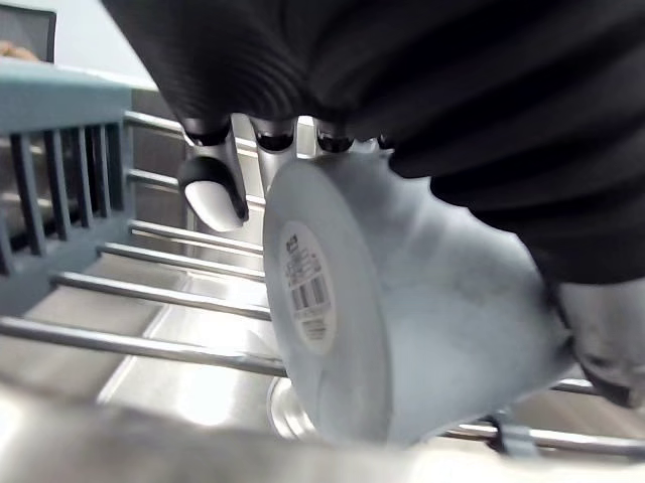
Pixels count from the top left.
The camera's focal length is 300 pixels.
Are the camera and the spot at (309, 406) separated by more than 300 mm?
no

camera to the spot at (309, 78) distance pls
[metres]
Roughly 0.063 m from the viewpoint.

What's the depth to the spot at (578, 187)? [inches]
The spot at (578, 187) sits about 2.1 in away.

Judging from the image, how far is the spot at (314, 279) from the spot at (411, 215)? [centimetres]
Straight line: 4.0 cm.

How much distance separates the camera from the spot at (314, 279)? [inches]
It's about 4.3 in away.

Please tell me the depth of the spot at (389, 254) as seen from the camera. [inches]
About 3.5 in.

